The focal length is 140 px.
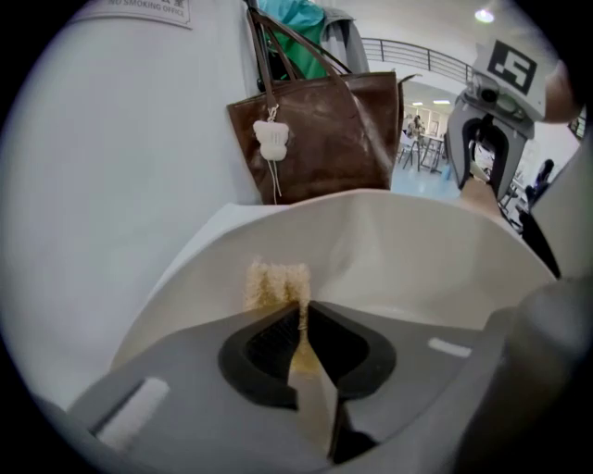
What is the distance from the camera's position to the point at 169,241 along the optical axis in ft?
0.495

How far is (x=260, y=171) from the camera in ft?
0.977

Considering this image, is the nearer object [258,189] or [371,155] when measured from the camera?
[371,155]

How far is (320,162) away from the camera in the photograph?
0.261 meters

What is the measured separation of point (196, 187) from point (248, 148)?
0.494 feet

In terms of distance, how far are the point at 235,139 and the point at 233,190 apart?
115mm

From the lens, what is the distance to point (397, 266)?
116mm

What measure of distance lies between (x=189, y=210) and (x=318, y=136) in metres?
0.262

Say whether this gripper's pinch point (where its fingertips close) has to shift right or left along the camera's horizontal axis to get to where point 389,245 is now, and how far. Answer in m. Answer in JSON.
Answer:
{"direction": "right", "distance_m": 0.078}

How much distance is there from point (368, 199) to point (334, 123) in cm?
20.7

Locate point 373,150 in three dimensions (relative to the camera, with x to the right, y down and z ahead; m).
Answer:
(0.150, -0.171, 0.233)

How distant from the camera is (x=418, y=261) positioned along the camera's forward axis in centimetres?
10.7

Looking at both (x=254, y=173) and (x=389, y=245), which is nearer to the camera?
(x=389, y=245)

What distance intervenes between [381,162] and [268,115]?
0.822ft

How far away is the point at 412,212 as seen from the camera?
10.4 cm

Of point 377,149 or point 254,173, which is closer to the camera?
point 377,149

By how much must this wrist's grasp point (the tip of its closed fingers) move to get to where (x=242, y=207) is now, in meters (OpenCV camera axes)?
(-0.102, -0.101, 0.111)

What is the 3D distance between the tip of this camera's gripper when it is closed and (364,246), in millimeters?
71

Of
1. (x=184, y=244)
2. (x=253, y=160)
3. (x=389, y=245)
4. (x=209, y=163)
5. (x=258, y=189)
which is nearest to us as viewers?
(x=389, y=245)

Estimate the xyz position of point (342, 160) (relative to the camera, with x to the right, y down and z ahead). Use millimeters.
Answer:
(88, -152, 253)

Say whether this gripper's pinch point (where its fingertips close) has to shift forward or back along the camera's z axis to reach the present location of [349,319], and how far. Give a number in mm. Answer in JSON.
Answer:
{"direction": "back", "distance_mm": 40}

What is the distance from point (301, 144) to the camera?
0.247m

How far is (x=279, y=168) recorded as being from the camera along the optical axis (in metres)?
0.274

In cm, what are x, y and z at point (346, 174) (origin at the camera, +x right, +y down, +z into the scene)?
(10.1, -12.9, 26.9)

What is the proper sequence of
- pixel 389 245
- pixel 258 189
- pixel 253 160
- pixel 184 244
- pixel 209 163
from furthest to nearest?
1. pixel 258 189
2. pixel 253 160
3. pixel 209 163
4. pixel 184 244
5. pixel 389 245

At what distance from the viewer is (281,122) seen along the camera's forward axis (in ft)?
0.760

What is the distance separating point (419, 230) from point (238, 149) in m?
0.347
